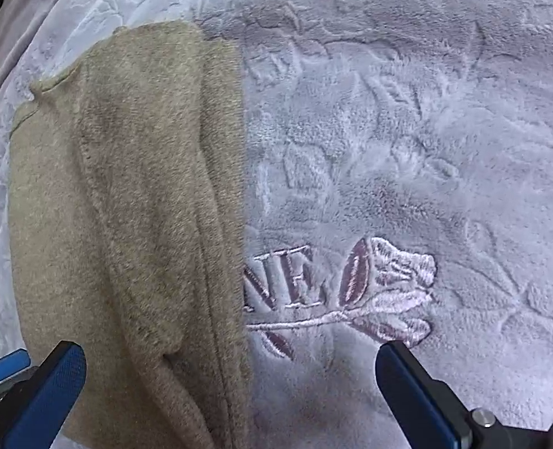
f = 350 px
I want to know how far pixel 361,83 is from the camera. 141mm or so.
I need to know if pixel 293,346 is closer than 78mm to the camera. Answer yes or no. no
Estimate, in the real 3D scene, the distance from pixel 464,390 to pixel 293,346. Roughly 79mm.
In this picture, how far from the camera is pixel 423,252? It's about 127mm away.
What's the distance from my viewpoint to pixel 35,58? Around 293mm.
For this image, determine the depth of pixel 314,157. 155mm.
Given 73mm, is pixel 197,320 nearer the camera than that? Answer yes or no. no
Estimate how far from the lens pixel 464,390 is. It's roughly 110mm from the lens.
